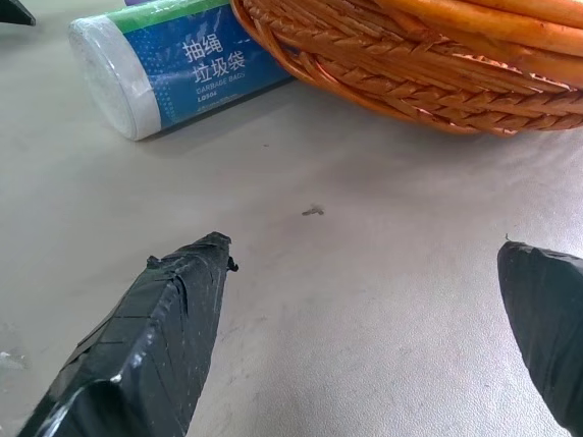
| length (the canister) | 79 millimeters |
